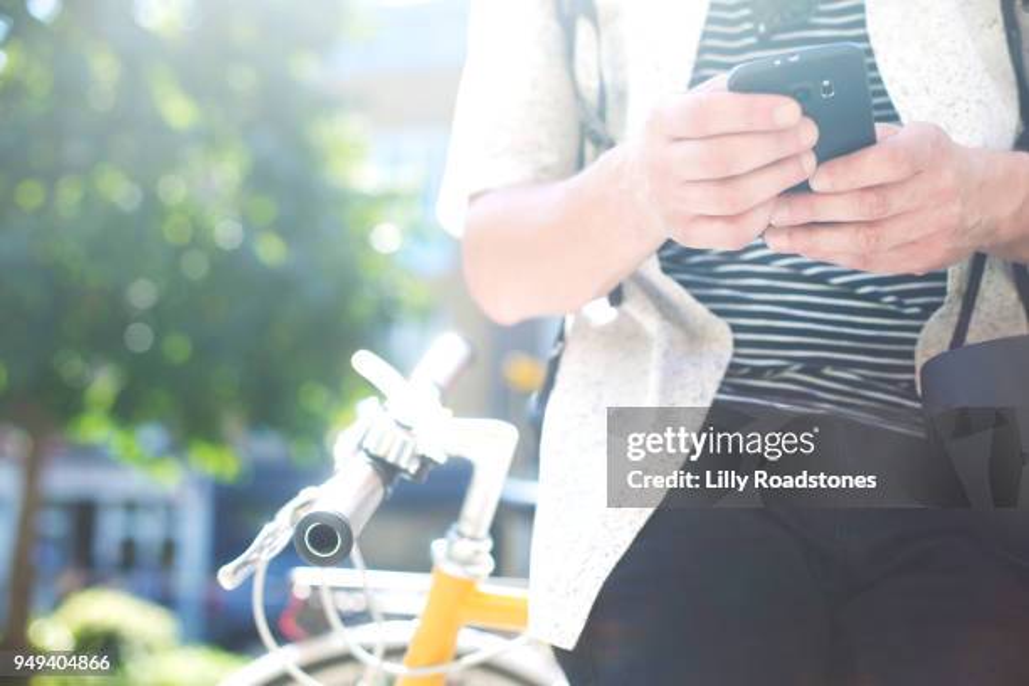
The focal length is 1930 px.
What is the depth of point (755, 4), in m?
1.459
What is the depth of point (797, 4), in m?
1.441
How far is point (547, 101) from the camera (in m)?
1.531
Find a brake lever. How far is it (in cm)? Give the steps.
Position in the image: (268, 540)
Edges: (222, 587), (316, 488)
Size in pixels = sqrt((316 - 222)**2 + (587 - 488)**2) = 137 px
Physical size ~ 10.5 cm
Distance = focal length * physical size / size in pixels = 1930 * 10.5 / 137 = 147.9 cm
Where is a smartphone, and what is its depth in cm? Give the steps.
Position in the image: (819, 93)
Edges: (757, 59), (875, 126)
Size in pixels = sqrt((875 - 757)**2 + (126 - 59)**2) = 136 px
Physical size ~ 8.9 cm
Distance = focal length * physical size / size in pixels = 1930 * 8.9 / 136 = 126.3 cm
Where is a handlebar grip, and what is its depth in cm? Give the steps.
Position in the image: (340, 513)
Edges: (305, 560), (377, 466)
Size in pixels = sqrt((377 - 305)**2 + (560 - 466)**2) = 118 px
Physical size ~ 8.7 cm
Distance = focal length * physical size / size in pixels = 1930 * 8.7 / 118 = 142.3 cm
